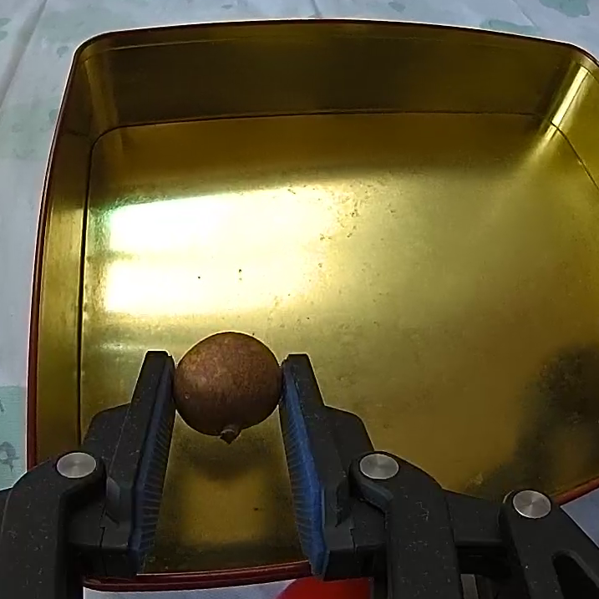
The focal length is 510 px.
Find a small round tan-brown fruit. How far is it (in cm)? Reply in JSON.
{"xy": [226, 381], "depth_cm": 10.7}
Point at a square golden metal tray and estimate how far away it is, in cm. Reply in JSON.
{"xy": [389, 70], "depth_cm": 20.7}
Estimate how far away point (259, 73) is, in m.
0.203
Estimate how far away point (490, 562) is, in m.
0.062
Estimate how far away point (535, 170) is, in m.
0.211
